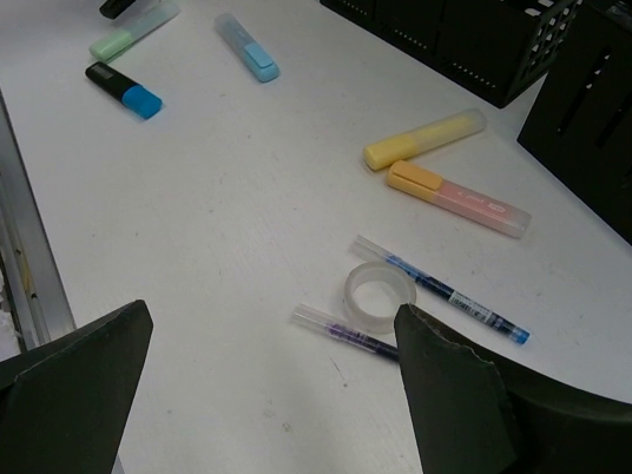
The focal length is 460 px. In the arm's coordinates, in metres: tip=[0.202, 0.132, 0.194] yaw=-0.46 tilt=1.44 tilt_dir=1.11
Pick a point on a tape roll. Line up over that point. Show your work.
Tape roll: pixel (381, 297)
Going straight down, the gripper lands at: (296, 433)
Gap right in the image ≈ 0.064 m
Gap up in the image ≈ 0.094 m
Image right, in the arm's axes = (cos(yaw), sin(yaw)) = (cos(-0.46), sin(-0.46)) = (0.896, -0.444)
Image up, in the arm's axes = (-sin(yaw), cos(yaw)) = (0.444, 0.896)
Move = gap right × image right + gap up × image up = 0.064 × (0.896, -0.444) + 0.094 × (0.444, 0.896) = (0.099, 0.056) m
Goal = tip + move = (0.202, 0.132) + (0.099, 0.056) = (0.301, 0.188) m
Distance to move = √(0.099² + 0.056²) = 0.114 m
Lined up before moving (within 0.02 m)? 0.114 ≥ 0.02, so no
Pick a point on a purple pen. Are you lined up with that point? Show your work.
Purple pen: pixel (346, 330)
Going straight down, the gripper lands at: (296, 433)
Gap right in the image ≈ 0.036 m
Gap up in the image ≈ 0.068 m
Image right, in the arm's axes = (cos(yaw), sin(yaw)) = (cos(-0.46), sin(-0.46)) = (0.896, -0.444)
Image up, in the arm's axes = (-sin(yaw), cos(yaw)) = (0.444, 0.896)
Move = gap right × image right + gap up × image up = 0.036 × (0.896, -0.444) + 0.068 × (0.444, 0.896) = (0.062, 0.045) m
Goal = tip + move = (0.202, 0.132) + (0.062, 0.045) = (0.264, 0.177) m
Distance to move = √(0.062² + 0.045²) = 0.077 m
Lined up (within 0.02 m)? 0.077 ≥ 0.02, so no
